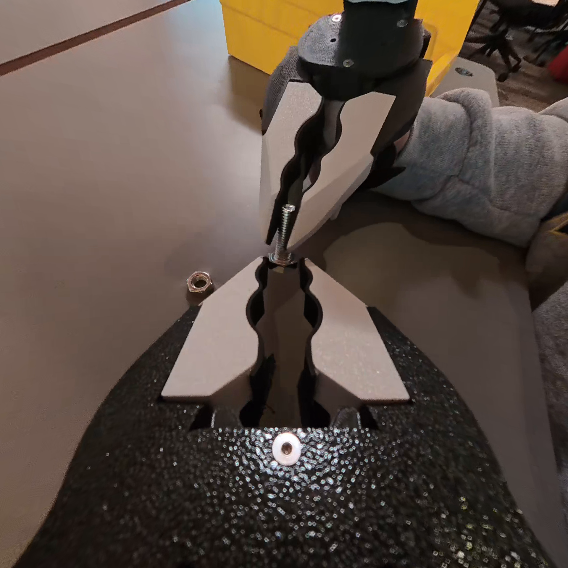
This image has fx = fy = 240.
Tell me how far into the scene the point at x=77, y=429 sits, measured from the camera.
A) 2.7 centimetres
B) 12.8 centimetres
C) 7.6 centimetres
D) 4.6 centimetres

B

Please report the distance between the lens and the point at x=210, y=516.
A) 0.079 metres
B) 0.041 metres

B

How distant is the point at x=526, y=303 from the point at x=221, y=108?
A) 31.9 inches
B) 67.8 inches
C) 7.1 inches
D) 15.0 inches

D

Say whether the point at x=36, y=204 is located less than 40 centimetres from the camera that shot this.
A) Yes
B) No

A

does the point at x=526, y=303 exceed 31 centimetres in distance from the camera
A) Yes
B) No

B

